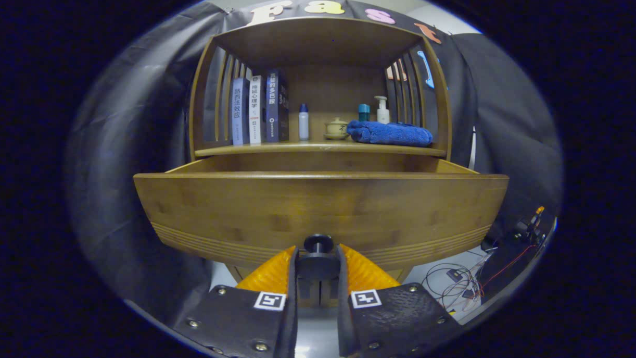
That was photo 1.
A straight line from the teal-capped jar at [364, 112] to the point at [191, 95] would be 50.8 cm long.
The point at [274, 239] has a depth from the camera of 14.8 cm.
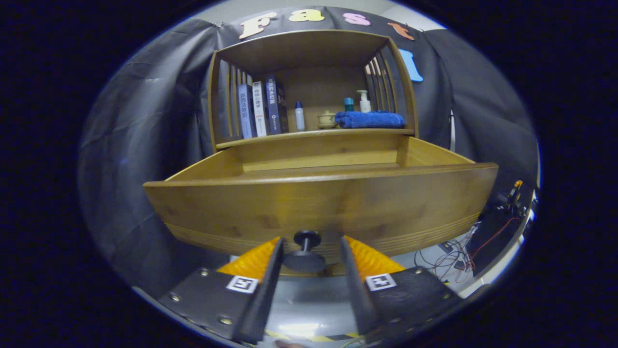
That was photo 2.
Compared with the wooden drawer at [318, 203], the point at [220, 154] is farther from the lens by 21.3 cm.
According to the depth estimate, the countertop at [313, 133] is 36.0 cm from the camera.
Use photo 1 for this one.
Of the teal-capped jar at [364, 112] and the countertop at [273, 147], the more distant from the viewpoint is the teal-capped jar.
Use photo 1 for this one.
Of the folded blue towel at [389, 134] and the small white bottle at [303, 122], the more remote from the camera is the small white bottle.
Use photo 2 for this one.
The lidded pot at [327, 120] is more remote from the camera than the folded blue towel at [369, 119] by 18.9 cm.
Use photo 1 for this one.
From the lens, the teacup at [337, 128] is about 51.6 cm away.
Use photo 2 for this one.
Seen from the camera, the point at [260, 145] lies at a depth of 44.0 cm.
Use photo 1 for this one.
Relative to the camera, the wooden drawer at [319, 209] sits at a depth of 13.9 cm.
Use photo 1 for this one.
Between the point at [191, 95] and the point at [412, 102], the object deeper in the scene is the point at [412, 102].
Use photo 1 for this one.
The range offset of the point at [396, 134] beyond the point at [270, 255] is 17.6 cm.
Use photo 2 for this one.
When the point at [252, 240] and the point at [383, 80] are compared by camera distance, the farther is the point at [383, 80].
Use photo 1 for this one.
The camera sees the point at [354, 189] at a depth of 13.4 cm.
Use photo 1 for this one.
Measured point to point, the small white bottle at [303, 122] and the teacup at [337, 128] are 10.8 cm apart.
